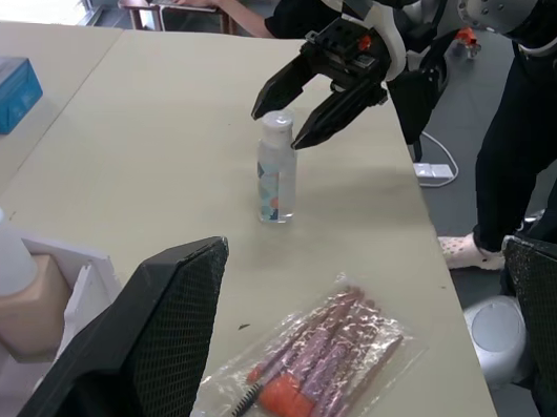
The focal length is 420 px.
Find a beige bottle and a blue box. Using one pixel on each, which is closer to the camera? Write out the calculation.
Beige bottle: at (31, 291), depth ≈ 21.2 cm
Blue box: at (17, 89), depth ≈ 43.1 cm
Comparison: 21.2 < 43.1
Closer: beige bottle
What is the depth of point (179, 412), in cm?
7.1
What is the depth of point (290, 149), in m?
0.32
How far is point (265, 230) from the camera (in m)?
0.36
